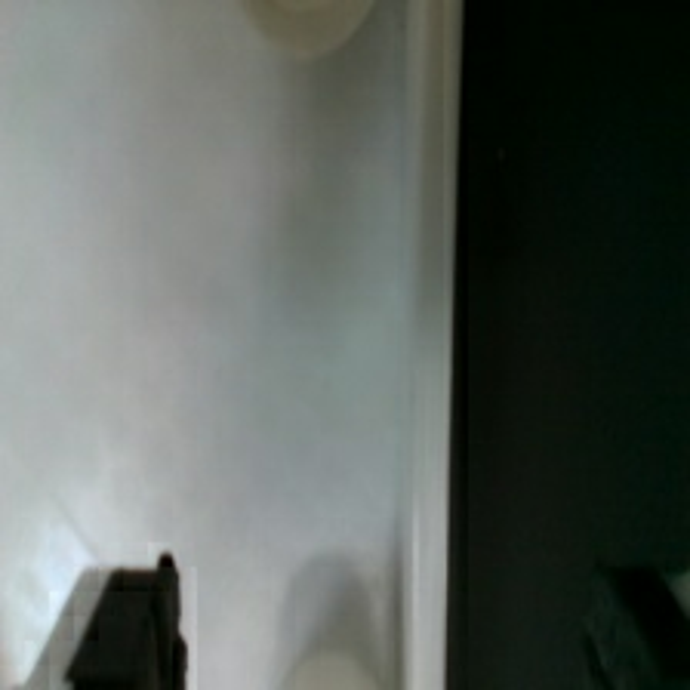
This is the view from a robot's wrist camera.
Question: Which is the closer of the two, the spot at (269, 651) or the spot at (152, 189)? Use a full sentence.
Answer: In the comparison between the spot at (269, 651) and the spot at (152, 189), the closer to the camera is the spot at (152, 189).

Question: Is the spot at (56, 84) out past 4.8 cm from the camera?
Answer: yes

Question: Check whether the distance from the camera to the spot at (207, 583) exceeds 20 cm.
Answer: no

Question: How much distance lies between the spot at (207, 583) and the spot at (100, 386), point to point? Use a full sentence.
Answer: The distance from the spot at (207, 583) to the spot at (100, 386) is 4.3 cm.

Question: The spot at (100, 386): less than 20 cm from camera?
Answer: yes

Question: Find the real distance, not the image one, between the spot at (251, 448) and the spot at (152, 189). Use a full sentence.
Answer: Going straight from the spot at (251, 448) to the spot at (152, 189) covers 4.6 cm.

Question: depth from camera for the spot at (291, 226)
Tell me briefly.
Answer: The depth of the spot at (291, 226) is 12.6 cm.

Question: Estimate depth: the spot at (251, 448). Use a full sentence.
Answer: Along the camera's viewing axis, the spot at (251, 448) is 13.5 cm out.

